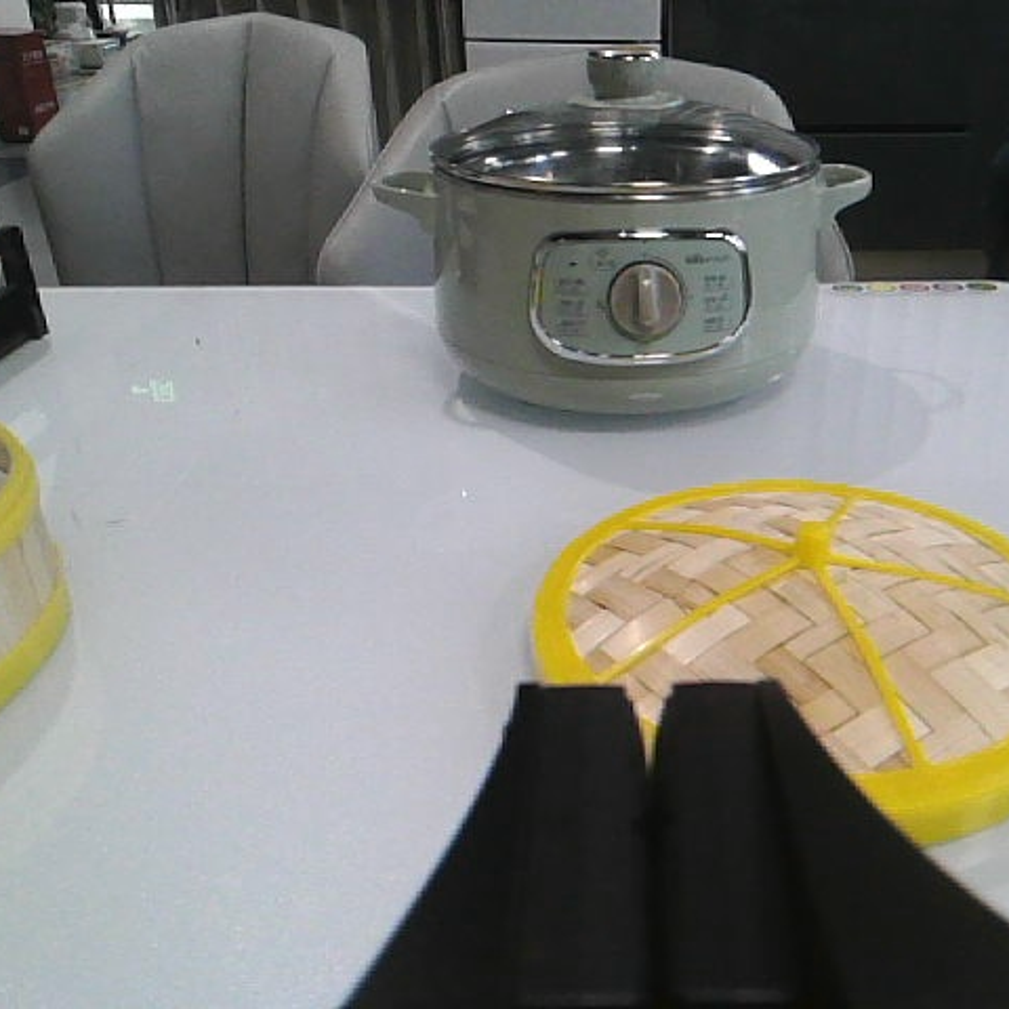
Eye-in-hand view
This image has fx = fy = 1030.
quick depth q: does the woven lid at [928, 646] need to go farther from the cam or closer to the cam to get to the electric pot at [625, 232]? farther
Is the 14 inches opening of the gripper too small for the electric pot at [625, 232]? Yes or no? no
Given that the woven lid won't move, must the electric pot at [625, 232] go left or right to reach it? right
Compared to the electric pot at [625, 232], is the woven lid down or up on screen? down
